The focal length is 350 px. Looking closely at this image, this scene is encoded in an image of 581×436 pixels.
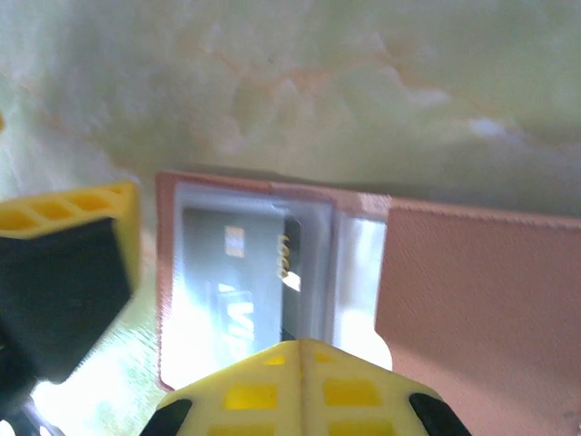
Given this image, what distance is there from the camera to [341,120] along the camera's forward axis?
11.6 centimetres

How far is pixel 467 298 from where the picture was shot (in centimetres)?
10.2

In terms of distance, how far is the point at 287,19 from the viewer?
4.72 inches

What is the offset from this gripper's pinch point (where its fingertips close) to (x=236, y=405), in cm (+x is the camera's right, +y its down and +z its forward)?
(-1.3, 0.2, -2.0)

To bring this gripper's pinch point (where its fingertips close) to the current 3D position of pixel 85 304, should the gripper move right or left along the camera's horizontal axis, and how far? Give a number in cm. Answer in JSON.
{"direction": "left", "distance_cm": 6.5}

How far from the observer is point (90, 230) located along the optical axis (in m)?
0.099

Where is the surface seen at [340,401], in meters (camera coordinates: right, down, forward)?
(0.010, 0.038, 0.072)

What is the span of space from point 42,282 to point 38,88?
0.159 metres

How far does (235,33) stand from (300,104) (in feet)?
0.128

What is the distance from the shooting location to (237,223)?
0.454 feet

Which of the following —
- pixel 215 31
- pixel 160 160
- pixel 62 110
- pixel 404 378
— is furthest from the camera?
pixel 62 110

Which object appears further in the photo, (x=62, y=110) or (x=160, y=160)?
(x=62, y=110)

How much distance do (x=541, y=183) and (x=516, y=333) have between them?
42 millimetres

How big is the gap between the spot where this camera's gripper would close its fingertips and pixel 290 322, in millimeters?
36

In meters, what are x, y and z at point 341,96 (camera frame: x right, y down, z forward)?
(0.016, -0.039, 0.114)

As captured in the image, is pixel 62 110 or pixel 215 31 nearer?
pixel 215 31

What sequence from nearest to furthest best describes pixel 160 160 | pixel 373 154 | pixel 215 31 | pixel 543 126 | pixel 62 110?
pixel 543 126 → pixel 373 154 → pixel 215 31 → pixel 160 160 → pixel 62 110

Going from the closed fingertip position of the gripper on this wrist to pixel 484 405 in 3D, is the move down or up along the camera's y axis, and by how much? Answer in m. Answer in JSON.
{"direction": "down", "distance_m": 0.019}

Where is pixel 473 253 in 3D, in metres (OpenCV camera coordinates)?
(0.052, 0.010, 0.101)

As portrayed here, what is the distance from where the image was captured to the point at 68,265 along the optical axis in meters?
0.095

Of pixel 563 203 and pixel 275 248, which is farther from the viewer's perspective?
pixel 275 248

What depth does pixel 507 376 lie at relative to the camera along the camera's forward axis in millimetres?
101

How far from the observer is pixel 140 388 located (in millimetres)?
188

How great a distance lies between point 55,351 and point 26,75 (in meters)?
0.175

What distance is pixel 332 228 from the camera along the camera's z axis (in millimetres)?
114
